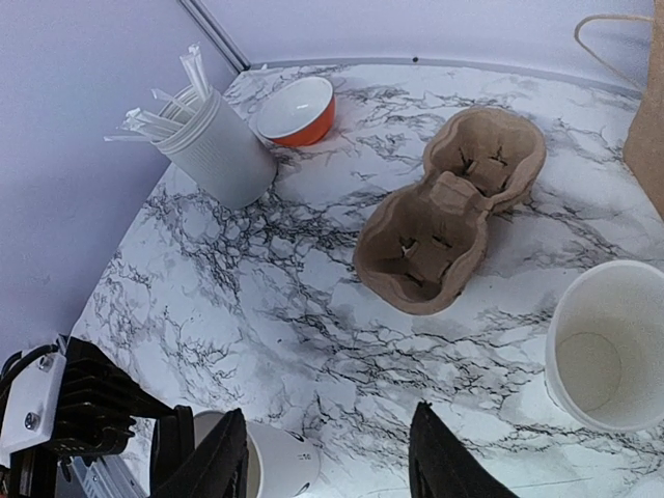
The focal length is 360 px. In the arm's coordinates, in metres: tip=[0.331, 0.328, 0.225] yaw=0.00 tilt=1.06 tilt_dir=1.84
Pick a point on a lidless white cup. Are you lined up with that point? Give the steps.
Lidless white cup: pixel (605, 341)
Where the gripper would land, going straight down: (436, 430)
Error right in the image ≈ 0.150 m
Error up in the image ≈ 0.041 m
Image right, in the arm's axes = (cos(yaw), sin(yaw)) = (cos(0.00), sin(0.00)) = (1.000, 0.000)
Image up, in the arm's axes = (-sin(yaw), cos(yaw)) = (0.000, 1.000)
Move = error right × image right + error up × image up = 0.150 × (1.000, 0.000) + 0.041 × (0.000, 1.000) = (0.150, 0.041) m
Goal = tip + move = (0.331, 0.328) + (0.150, 0.041) = (0.481, 0.369) m
Length of the move = √(0.150² + 0.041²) = 0.156 m
Lined up (within 0.02 m)? 0.156 ≥ 0.02, so no
